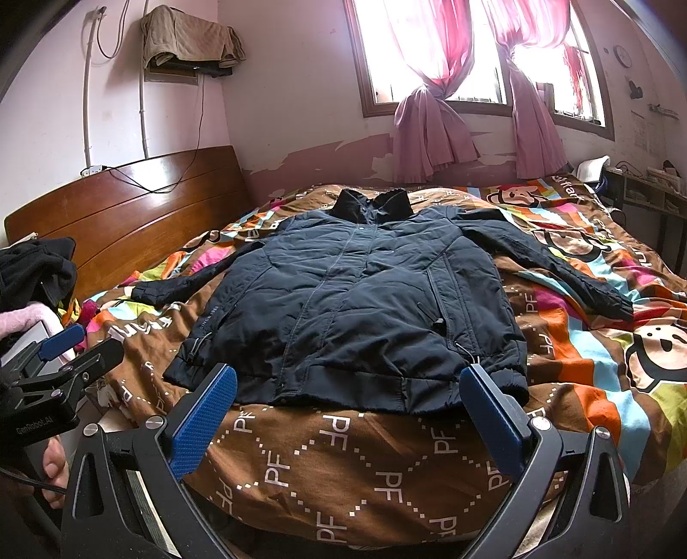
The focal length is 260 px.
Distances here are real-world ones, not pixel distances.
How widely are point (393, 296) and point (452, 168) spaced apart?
50.14 inches

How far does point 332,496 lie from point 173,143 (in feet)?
5.047

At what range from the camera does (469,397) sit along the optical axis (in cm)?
9.7

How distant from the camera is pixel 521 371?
0.210 meters

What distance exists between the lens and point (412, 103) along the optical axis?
1.141 m

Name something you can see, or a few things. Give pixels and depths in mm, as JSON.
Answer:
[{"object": "dark navy padded jacket", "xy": [365, 301], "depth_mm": 337}]

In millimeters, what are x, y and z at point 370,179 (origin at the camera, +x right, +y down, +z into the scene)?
(146, -646, 1457)

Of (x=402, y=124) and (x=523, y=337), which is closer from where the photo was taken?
(x=523, y=337)

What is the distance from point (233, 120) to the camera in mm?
1397

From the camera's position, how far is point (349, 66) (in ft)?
3.681

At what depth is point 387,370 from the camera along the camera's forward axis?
0.254 metres

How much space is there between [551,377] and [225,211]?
1.579 metres

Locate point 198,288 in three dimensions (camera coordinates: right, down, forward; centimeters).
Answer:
(-37.4, -0.4, 59.9)

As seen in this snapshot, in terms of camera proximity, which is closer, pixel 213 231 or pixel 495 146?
pixel 213 231

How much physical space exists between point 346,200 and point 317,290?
17.42 inches

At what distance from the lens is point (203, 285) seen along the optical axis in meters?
0.601

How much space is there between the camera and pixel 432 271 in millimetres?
425

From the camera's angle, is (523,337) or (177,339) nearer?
(523,337)
